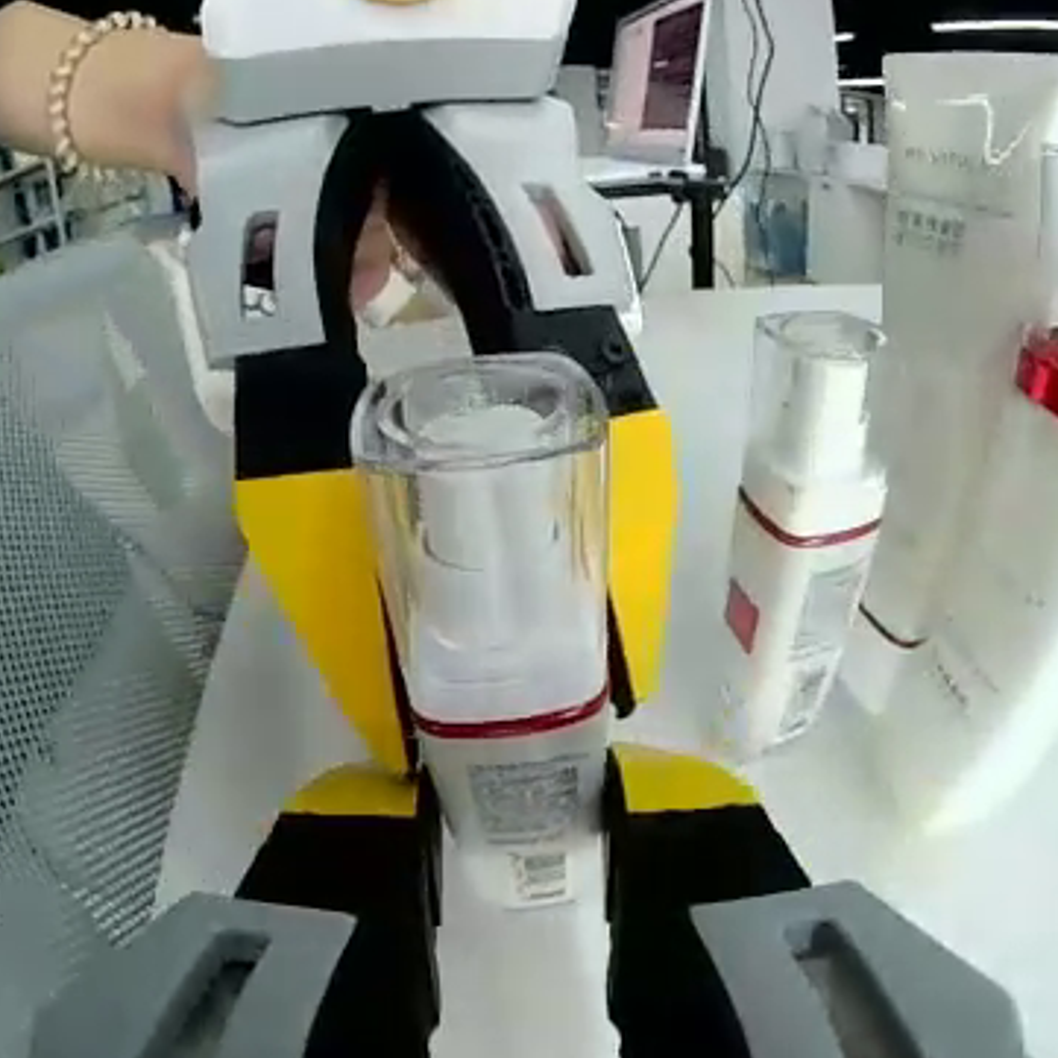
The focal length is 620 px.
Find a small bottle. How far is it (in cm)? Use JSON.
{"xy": [487, 540], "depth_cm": 7.2}
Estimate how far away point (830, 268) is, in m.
3.235
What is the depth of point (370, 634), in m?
0.091
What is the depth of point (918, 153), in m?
0.111
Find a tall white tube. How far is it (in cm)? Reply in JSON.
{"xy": [965, 306], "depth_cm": 10.9}
